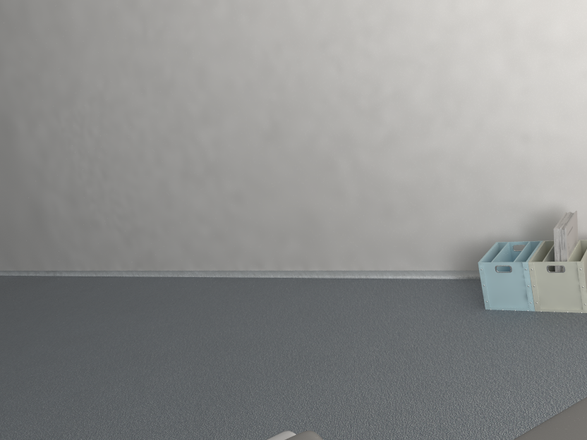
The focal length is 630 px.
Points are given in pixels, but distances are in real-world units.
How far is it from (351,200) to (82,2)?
202 cm

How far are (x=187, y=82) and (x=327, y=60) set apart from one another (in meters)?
0.89

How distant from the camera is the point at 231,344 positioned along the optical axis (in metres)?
2.63

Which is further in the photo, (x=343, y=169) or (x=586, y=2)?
(x=343, y=169)

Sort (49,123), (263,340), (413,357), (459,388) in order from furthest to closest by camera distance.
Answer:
(49,123) > (263,340) > (413,357) > (459,388)

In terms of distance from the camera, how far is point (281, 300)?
303 cm

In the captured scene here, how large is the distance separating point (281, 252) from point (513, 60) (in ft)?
5.04

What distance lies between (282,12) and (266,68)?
285mm

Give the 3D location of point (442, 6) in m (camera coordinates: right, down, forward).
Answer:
(0.60, -0.86, 2.52)

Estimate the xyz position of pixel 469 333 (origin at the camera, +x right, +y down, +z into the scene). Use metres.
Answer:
(0.63, 0.41, 2.26)

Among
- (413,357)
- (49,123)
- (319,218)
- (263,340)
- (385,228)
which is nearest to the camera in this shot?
(413,357)

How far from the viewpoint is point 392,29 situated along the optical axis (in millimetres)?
2660

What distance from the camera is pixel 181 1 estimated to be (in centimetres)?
324

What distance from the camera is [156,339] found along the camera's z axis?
2877mm

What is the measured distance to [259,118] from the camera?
10.5 feet

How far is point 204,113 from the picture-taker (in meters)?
3.38

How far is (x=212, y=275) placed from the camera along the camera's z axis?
368 cm

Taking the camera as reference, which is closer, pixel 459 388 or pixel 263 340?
pixel 459 388

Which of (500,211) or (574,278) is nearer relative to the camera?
(574,278)

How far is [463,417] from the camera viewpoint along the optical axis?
1768mm

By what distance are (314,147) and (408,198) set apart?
54cm

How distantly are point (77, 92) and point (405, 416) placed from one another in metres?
2.99

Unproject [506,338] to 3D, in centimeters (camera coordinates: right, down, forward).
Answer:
(74, 41, 217)
